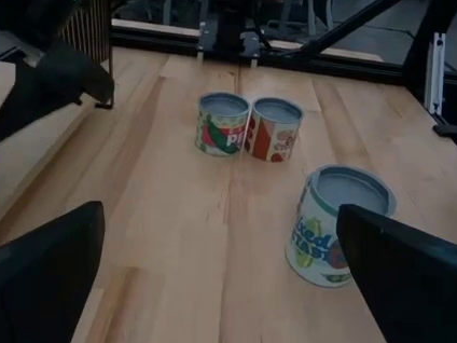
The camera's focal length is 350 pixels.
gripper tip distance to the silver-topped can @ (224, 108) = 0.335 m
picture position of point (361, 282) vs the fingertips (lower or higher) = lower
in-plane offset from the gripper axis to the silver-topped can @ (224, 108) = right: 0.023 m, then down: 0.030 m
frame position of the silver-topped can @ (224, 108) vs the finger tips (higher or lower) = higher
